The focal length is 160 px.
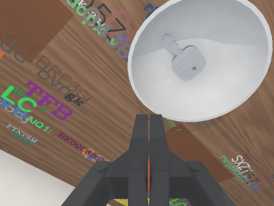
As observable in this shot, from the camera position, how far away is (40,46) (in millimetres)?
163

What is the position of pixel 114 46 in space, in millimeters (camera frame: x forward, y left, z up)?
(156, 21, 56)

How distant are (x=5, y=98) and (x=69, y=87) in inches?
3.15

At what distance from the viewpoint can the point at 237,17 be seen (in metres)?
0.114

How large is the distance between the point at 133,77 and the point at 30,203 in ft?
0.840

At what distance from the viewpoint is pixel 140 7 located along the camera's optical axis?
13.3cm

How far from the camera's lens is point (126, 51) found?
15.9 centimetres

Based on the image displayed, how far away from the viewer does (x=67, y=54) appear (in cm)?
16.7

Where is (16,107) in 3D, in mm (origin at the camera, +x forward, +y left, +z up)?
(215, 144, -3)

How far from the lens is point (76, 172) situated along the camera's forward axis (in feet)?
0.968

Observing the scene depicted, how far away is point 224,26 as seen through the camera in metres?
0.128

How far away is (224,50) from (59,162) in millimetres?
279

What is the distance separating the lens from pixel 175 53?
0.146 meters
